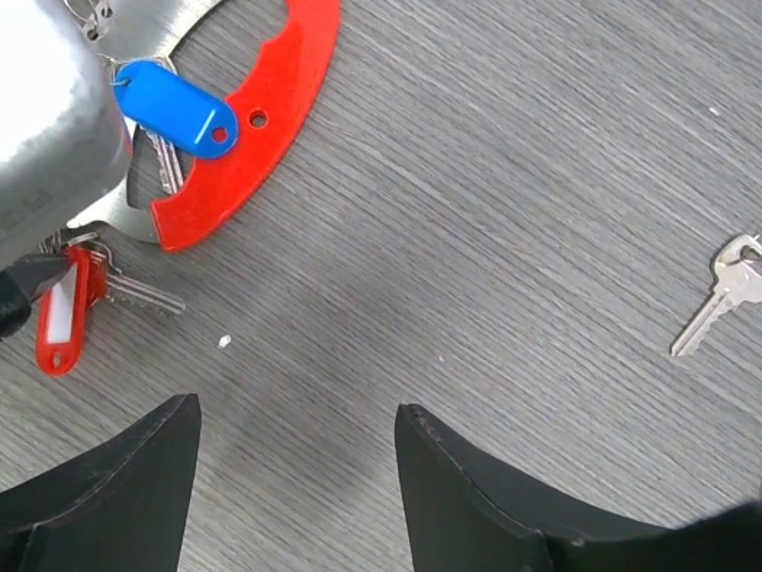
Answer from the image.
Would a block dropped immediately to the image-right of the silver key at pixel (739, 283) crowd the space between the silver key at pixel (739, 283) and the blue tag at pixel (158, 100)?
No.
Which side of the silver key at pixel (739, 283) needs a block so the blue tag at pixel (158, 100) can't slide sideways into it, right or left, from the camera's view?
Left.
